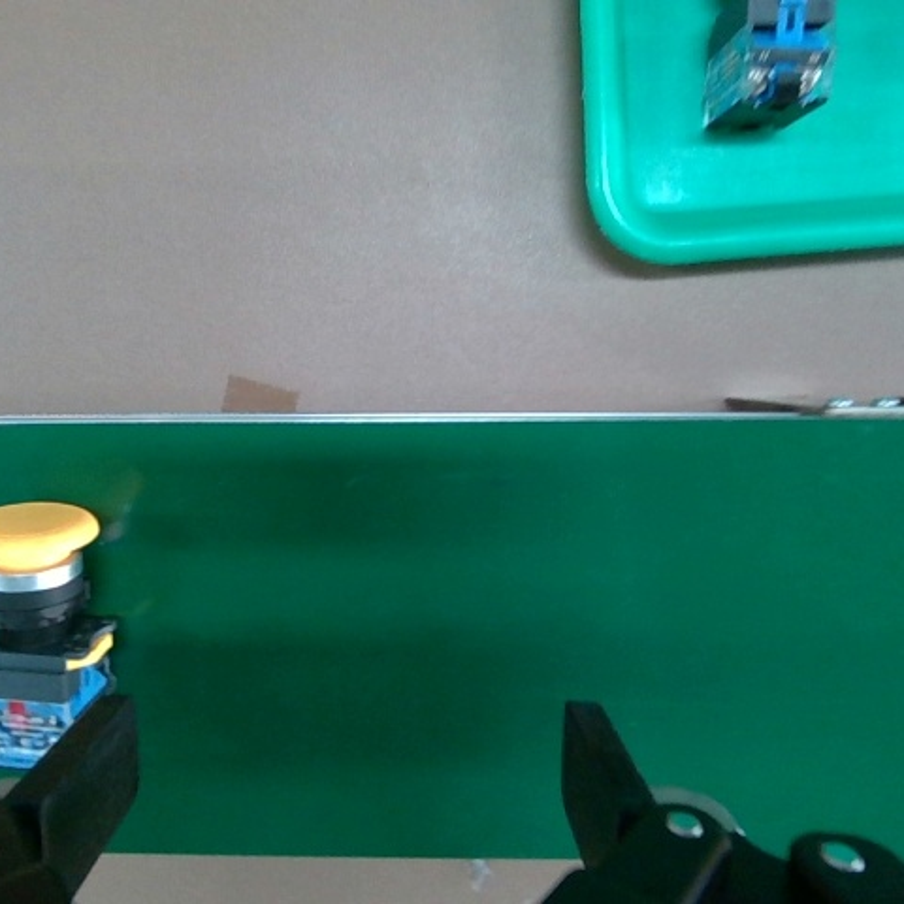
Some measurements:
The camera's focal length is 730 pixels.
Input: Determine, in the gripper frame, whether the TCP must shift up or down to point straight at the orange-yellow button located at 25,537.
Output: up
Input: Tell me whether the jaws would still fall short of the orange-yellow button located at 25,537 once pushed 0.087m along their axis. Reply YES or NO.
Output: NO
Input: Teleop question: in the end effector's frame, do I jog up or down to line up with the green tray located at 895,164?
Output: up
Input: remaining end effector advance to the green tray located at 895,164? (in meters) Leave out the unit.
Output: 0.13
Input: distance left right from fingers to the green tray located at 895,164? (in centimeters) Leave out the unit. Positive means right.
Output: 20
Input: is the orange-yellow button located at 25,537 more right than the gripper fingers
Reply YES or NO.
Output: NO
